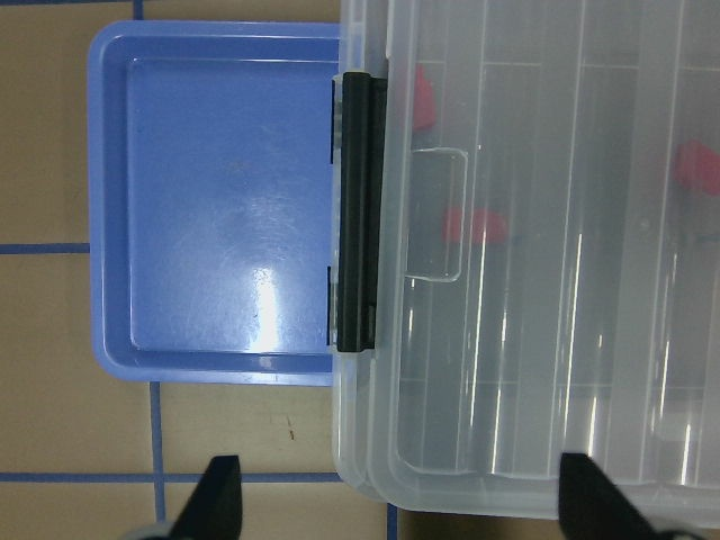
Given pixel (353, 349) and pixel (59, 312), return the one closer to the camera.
pixel (353, 349)
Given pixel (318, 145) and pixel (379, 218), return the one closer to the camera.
pixel (379, 218)
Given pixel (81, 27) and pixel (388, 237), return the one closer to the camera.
pixel (388, 237)
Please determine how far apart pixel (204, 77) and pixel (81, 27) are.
Around 12.8 centimetres, point to point.
